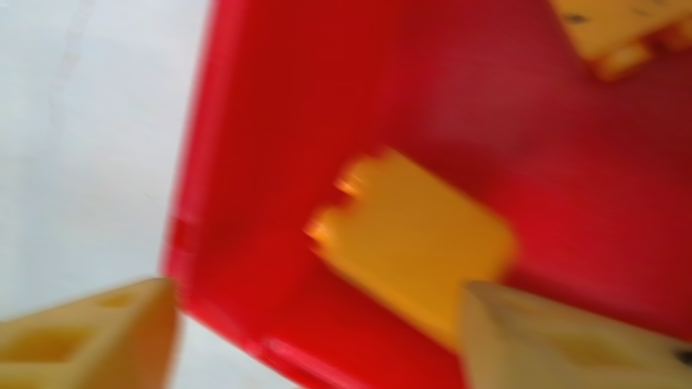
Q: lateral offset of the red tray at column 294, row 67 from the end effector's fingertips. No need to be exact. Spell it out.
left by seven millimetres
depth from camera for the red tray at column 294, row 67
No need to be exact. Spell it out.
one hundred sixteen millimetres
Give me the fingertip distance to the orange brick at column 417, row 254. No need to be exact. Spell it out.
thirty-two millimetres
